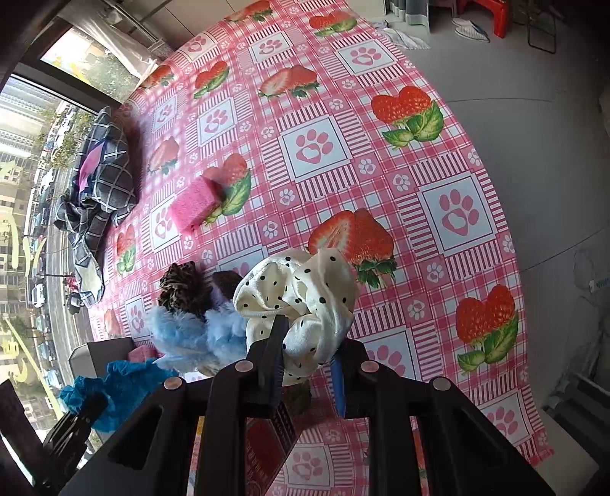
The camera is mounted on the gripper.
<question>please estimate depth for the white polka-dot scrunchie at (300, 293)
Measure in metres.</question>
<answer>0.106 metres</answer>
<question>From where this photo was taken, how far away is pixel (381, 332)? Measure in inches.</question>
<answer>8.4 inches</answer>
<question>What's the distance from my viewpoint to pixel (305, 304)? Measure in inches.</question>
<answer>4.4 inches</answer>
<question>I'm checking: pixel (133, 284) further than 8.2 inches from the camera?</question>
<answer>Yes</answer>
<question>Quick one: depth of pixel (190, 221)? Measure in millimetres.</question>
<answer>263 millimetres</answer>
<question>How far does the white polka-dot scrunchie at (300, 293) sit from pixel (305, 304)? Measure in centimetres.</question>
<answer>0.8 centimetres</answer>
